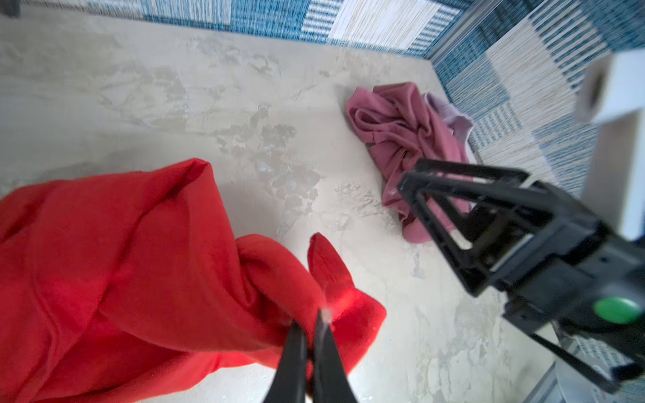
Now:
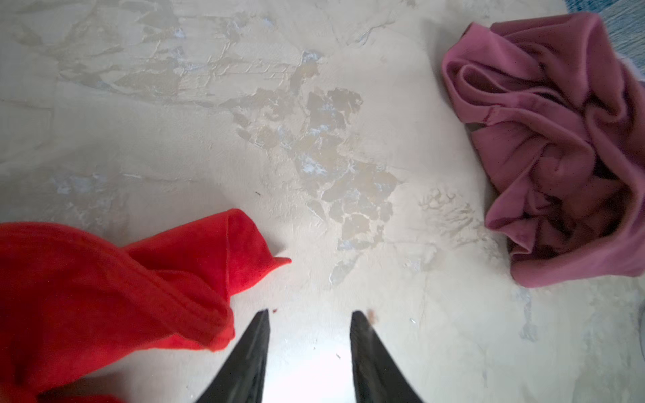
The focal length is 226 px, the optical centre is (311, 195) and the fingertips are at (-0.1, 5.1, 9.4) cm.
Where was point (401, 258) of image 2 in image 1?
[324, 222]
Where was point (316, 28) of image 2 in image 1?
[266, 91]
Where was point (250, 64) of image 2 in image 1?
[226, 112]
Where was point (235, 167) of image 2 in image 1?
[218, 168]
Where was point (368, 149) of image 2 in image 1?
[300, 158]
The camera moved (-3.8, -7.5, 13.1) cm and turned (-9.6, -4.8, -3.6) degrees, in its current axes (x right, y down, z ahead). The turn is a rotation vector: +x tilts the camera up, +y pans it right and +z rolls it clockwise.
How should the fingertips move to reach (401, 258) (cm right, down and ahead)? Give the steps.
Same point in image 1: (324, 222)
Lens distortion: small
With the camera's turn undone = (324, 222) rotated by (9.6, 4.8, 3.6) degrees = (342, 185)
Shift in y = 185 − 258 = -73 px
Pixels from centre = 185 − 195 = -10 px
Depth = (focal length × move down − pixels from centre × move ahead) / shift = (226 × (-7.5) − (-10) × 13.1) / (-73) = (-1695 − (-131)) / (-73) = -1564 / (-73) = 21.4 cm
Right of the camera ≈ 8.6 cm
Down from the camera ≈ 5.6 cm
Offset = (right, down, depth) − fingertips = (8.6, 5.6, 21.4) − (-0.1, 5.1, 9.4) = (8.7, 0.5, 12.0) cm
Between the fingers? no
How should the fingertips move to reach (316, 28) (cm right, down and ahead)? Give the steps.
Same point in image 1: (266, 91)
Lens distortion: small
With the camera's turn undone = (266, 91) rotated by (9.6, 4.8, 3.6) degrees = (290, 40)
Shift in x = 290 − 316 = -26 px
Pixels from centre = 290 − 311 = -21 px
Depth = (focal length × move right − pixels from centre × move ahead) / shift = (226 × (-3.8) − (-21) × 13.1) / (-26) = (-858.8 − (-275.1)) / (-26) = -583.7 / (-26) = 22.5 cm
Right of the camera ≈ 0.6 cm
Down from the camera ≈ -15.6 cm
Offset = (right, down, depth) − fingertips = (0.6, -15.6, 22.5) − (-0.1, 5.1, 9.4) = (0.7, -20.7, 13.1) cm
Between the fingers? no
